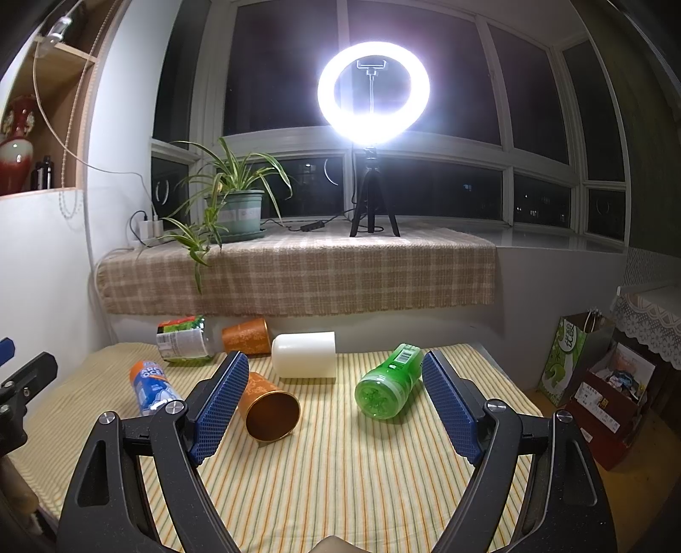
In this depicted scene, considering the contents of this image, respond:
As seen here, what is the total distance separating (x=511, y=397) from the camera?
11.82 inches

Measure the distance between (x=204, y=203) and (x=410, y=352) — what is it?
1111mm

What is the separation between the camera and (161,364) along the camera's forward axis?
402mm

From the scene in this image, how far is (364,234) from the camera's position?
56.1 centimetres

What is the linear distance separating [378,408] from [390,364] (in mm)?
62

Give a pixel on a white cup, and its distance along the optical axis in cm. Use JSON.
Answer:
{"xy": [304, 355], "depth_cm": 36.7}

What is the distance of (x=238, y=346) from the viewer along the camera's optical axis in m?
0.427

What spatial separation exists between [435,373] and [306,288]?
1.264 feet

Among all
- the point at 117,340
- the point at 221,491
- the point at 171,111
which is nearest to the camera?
the point at 221,491

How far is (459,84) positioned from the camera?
99.6 centimetres

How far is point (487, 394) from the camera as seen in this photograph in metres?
0.319

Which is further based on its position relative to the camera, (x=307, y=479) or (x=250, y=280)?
(x=250, y=280)

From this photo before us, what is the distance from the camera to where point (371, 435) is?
0.912ft

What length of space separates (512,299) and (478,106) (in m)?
1.197

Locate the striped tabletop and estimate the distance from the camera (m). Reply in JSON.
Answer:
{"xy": [340, 488], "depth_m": 0.205}

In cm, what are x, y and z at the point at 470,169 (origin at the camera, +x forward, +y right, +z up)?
(114.1, 70.3, 58.9)

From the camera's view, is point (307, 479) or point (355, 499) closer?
point (355, 499)

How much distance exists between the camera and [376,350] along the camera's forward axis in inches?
20.08

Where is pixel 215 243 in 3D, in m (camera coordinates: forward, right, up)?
(0.535, -0.267, 0.087)

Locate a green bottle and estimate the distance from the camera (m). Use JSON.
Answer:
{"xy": [390, 383], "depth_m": 0.291}
